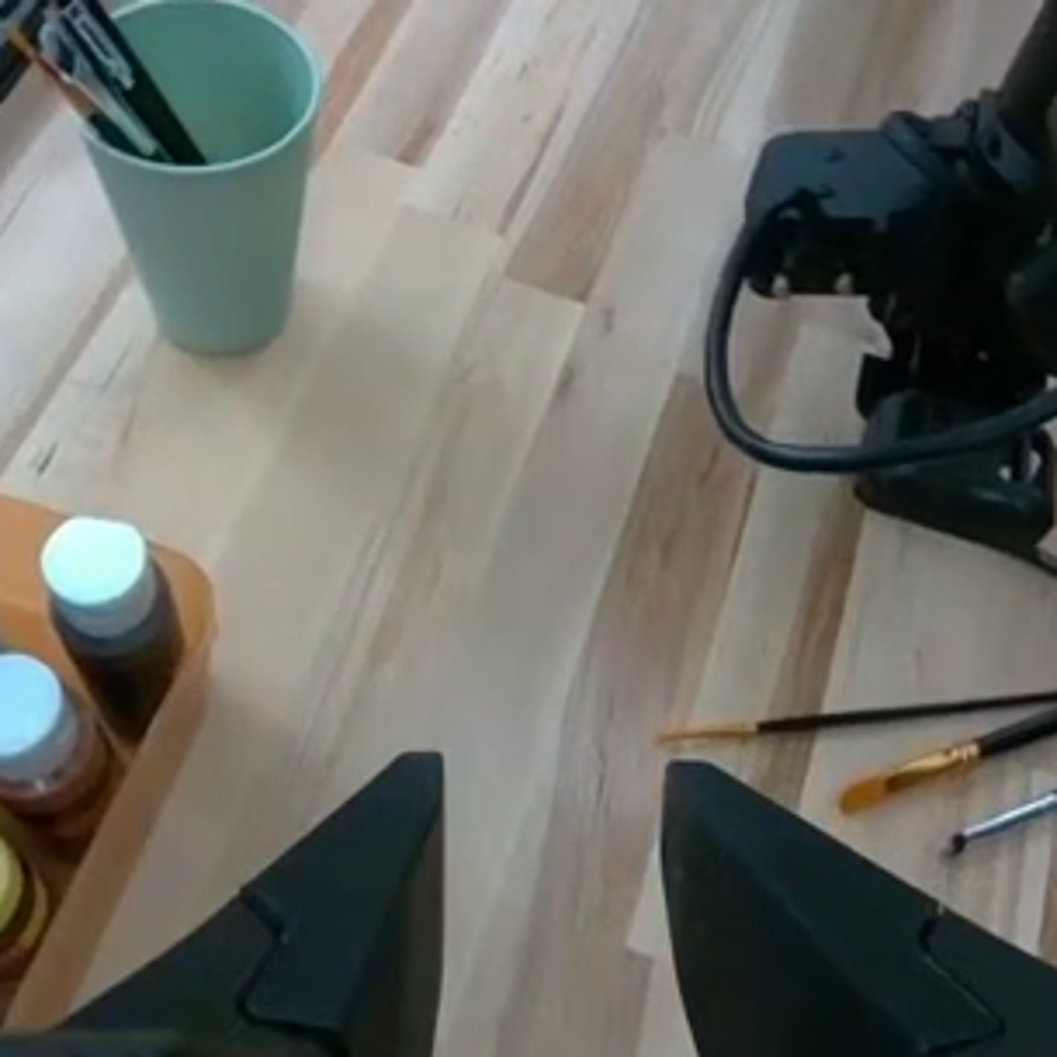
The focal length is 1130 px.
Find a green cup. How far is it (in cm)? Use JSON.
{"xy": [209, 213], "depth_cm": 36.8}
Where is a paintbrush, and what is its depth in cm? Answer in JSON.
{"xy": [947, 760], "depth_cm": 39.4}
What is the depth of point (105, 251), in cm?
46.1
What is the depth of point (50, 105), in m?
0.491
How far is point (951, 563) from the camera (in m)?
0.435
